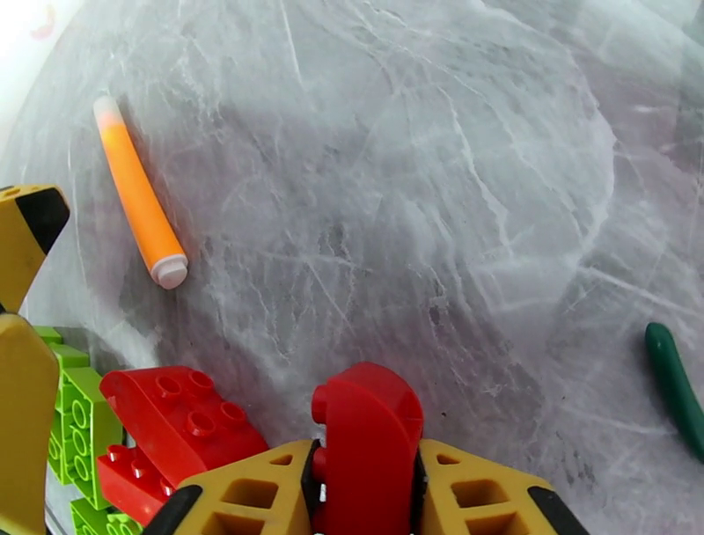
the spot at column 575, row 384 further from lens than the spot at column 211, row 303
Return JSON.
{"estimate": false}
need distance the spot at column 309, row 496 to the spot at column 228, row 223
Measure in metres. Return JSON.
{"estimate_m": 0.093}
camera to the spot at column 128, row 445 distance pls
Measure in metres. Return JSON.
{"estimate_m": 0.131}
Camera-wise, the spot at column 309, row 496 or the spot at column 562, row 49, which is closer? Return JSON.
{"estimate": "spot at column 309, row 496"}
How far does the camera sit from the spot at column 578, row 504, in metres? Return JSON.
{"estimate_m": 0.080}
what depth is the spot at column 228, row 223 at
Measure in metres. Return JSON.
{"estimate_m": 0.125}
Can you measure the spot at column 562, row 49 to the spot at column 211, row 303, in metres? Return JSON.
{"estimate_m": 0.155}
